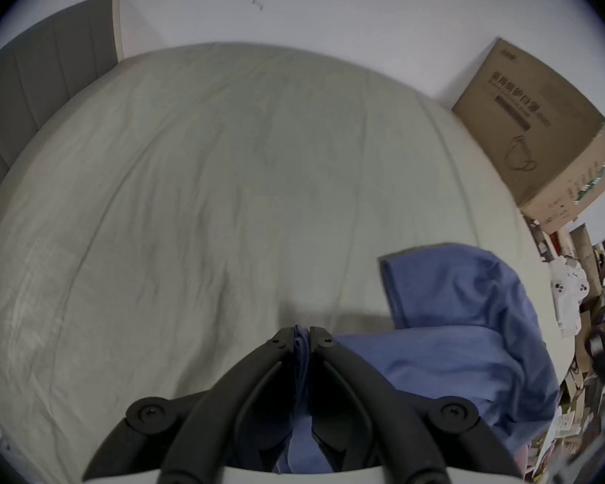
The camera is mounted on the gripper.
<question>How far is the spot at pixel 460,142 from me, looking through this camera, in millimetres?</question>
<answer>I'd estimate 462 mm.</answer>
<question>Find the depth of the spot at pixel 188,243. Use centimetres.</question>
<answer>16.2 cm or so.</answer>
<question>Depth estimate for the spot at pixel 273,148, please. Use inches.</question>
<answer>It's about 9.3 in away.</answer>
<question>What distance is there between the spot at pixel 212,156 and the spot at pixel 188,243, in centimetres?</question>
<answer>Straight line: 10.8 cm.</answer>
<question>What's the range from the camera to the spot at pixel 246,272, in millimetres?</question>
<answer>The spot at pixel 246,272 sits about 163 mm away.</answer>
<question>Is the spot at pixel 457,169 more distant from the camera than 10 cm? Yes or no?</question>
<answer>Yes.</answer>
